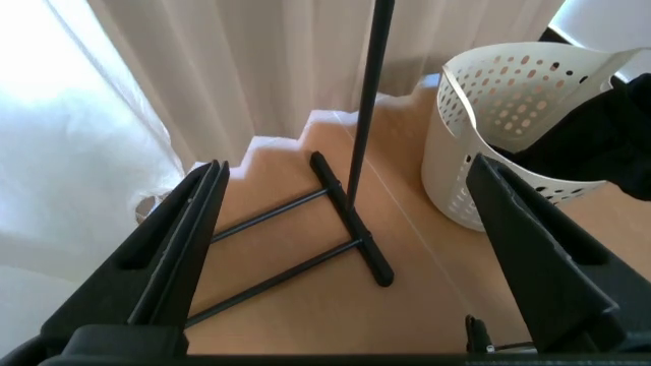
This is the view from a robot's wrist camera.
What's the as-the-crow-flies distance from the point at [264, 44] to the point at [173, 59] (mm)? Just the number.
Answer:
200
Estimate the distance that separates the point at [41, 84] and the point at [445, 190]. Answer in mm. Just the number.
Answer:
756
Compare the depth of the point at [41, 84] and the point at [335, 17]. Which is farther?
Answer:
point at [335, 17]
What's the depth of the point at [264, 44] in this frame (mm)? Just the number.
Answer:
721
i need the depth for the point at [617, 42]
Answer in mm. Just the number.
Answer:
1029
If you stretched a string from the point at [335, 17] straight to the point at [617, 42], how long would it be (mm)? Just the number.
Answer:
928
